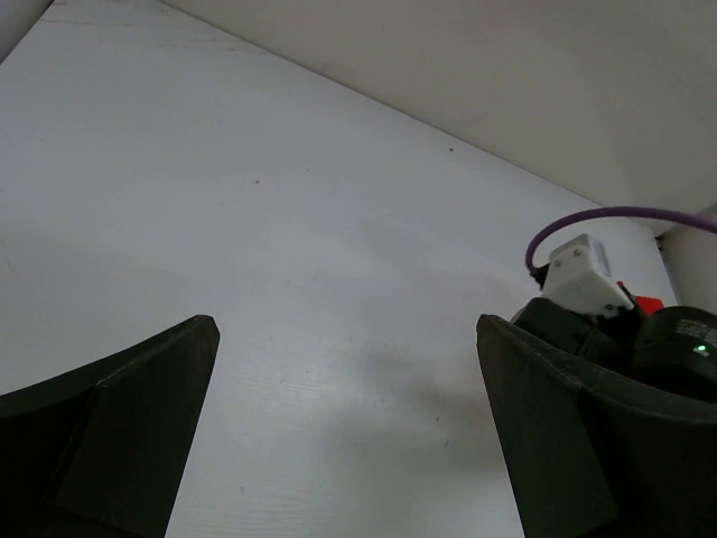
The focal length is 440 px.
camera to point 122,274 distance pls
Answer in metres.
0.407 metres
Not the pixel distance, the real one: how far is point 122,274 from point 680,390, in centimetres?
44.2 centimetres
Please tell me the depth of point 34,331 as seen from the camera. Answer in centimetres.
35.4 centimetres
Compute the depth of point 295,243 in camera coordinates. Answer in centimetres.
51.0 centimetres
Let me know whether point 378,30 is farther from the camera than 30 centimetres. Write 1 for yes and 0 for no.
1
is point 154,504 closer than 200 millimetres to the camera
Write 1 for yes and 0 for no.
1
